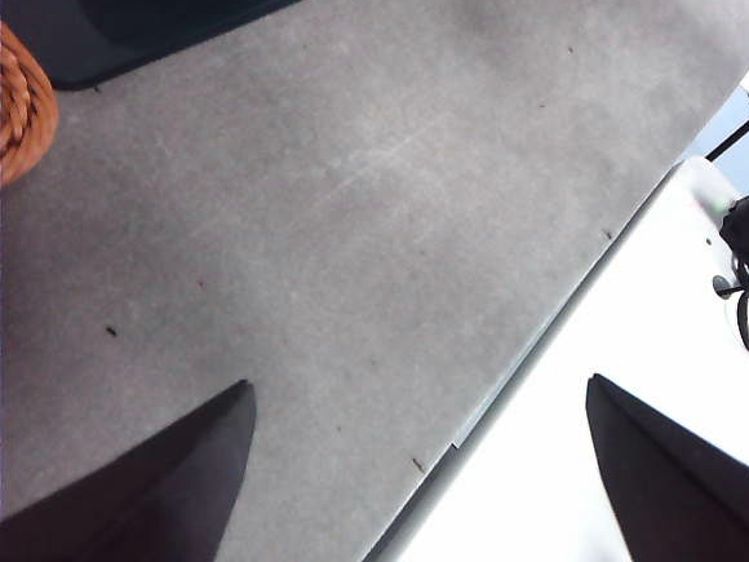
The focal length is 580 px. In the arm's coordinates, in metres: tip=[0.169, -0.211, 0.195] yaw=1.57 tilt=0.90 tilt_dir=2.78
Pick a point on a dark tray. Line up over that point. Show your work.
Dark tray: at (98, 9)
Going straight down, the gripper lands at: (269, 477)
Error right in the picture ≈ -0.116 m
Error up in the picture ≈ 0.220 m
Picture right, in the arm's axes = (cos(yaw), sin(yaw)) = (cos(1.57), sin(1.57)) = (0.001, 1.000)
Picture up, in the arm's axes = (-sin(yaw), cos(yaw)) = (-1.000, 0.001)
Move = error right * picture right + error up * picture up = -0.116 * (0.001, 1.000) + 0.220 * (-1.000, 0.001) = (-0.220, -0.116) m
Target = tip + move = (0.169, -0.211) + (-0.220, -0.116) = (-0.051, -0.327) m
Length of the move = sqrt((-0.220)^2 + (-0.116)^2) = 0.249 m
Lined up to begin with (within 0.02 m)? 0.249 >= 0.02, so no
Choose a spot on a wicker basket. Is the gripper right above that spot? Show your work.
Wicker basket: at (30, 115)
Going straight down, the gripper lands at: (269, 477)
Error right in the picture ≈ -0.113 m
Error up in the picture ≈ 0.114 m
Picture right, in the arm's axes = (cos(yaw), sin(yaw)) = (cos(1.57), sin(1.57)) = (0.001, 1.000)
Picture up, in the arm's axes = (-sin(yaw), cos(yaw)) = (-1.000, 0.001)
Move = error right * picture right + error up * picture up = -0.113 * (0.001, 1.000) + 0.114 * (-1.000, 0.001) = (-0.114, -0.113) m
Target = tip + move = (0.169, -0.211) + (-0.114, -0.113) = (0.055, -0.324) m
Length of the move = sqrt((-0.114)^2 + (-0.113)^2) = 0.161 m
Lined up (within 0.02 m)? 0.161 >= 0.02, so no
